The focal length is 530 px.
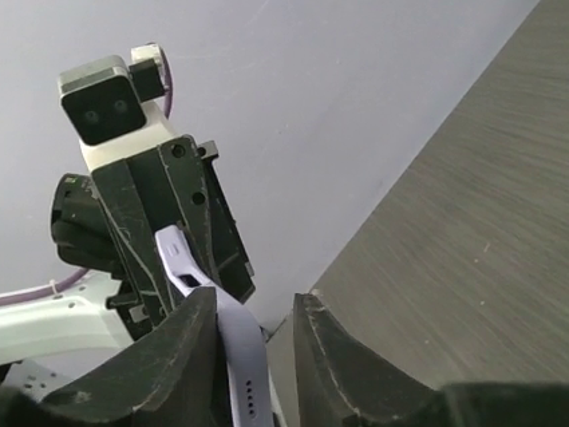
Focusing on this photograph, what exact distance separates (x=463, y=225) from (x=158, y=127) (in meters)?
0.41

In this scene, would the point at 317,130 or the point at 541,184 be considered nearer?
the point at 541,184

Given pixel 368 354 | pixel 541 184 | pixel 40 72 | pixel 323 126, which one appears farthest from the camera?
pixel 323 126

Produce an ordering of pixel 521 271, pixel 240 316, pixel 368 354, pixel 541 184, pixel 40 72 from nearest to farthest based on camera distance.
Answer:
pixel 368 354, pixel 240 316, pixel 521 271, pixel 541 184, pixel 40 72

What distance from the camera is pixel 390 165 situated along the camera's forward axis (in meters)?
0.85

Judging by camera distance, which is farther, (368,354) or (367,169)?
(367,169)

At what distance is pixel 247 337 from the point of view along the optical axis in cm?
14.0

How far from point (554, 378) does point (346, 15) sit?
0.55m

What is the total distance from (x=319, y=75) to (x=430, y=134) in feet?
0.68

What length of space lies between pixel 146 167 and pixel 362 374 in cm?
24.1

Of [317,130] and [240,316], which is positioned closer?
[240,316]

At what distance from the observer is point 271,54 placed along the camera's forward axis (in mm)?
750

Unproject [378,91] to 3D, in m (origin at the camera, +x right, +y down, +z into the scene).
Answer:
(0.140, -0.182, 0.803)

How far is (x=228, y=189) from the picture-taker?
0.81 m

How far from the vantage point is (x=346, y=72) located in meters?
0.78

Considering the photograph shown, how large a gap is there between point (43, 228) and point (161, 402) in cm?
76.8

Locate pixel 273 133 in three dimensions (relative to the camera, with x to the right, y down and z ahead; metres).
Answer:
(-0.016, -0.119, 0.791)

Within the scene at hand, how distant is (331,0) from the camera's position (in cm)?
74.3

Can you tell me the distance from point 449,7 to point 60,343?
68.6 cm

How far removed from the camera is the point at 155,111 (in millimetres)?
328

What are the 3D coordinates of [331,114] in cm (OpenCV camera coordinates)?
(7.0, -14.8, 79.9)

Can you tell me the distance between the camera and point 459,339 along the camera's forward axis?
52.2 cm

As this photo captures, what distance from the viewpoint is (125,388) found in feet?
0.25
